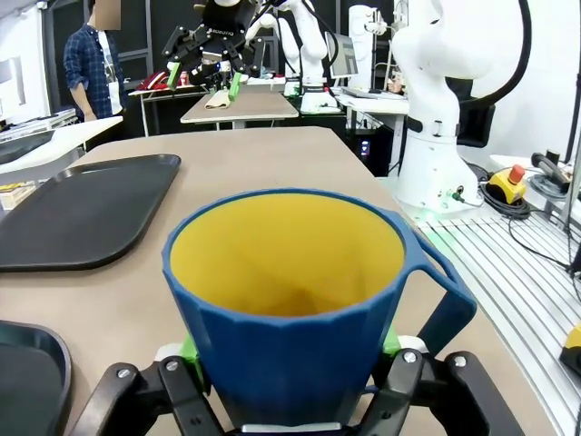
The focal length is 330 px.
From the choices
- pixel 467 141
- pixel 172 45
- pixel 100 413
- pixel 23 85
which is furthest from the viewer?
pixel 23 85

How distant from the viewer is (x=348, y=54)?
2.664m

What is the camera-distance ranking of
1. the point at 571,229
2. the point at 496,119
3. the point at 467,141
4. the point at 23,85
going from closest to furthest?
the point at 571,229 → the point at 467,141 → the point at 496,119 → the point at 23,85

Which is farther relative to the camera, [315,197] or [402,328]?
[402,328]

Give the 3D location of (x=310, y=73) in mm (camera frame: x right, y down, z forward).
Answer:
(110, -830, 1678)

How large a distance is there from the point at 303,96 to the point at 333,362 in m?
1.819

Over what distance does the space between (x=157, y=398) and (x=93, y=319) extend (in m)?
0.174

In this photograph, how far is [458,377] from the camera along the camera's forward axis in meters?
0.082

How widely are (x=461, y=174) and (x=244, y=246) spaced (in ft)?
2.200

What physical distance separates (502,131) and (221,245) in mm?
3288

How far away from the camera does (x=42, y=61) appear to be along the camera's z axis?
3.426 metres

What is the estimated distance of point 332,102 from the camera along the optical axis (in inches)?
68.05

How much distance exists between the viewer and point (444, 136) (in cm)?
60.4

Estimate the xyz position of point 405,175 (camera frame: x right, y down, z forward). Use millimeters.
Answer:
(252, -106, 684)

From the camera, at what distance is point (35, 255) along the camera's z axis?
0.288 m

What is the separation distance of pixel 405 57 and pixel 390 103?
1.413 metres

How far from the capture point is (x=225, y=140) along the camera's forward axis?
0.686m

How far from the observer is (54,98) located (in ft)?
12.666

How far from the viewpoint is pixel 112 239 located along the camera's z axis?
0.322 metres

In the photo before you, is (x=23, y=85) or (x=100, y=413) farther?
(x=23, y=85)

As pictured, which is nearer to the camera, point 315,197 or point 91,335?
point 315,197

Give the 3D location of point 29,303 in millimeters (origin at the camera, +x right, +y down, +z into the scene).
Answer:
(-236, 72, 225)

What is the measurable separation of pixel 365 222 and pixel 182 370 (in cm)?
7.9
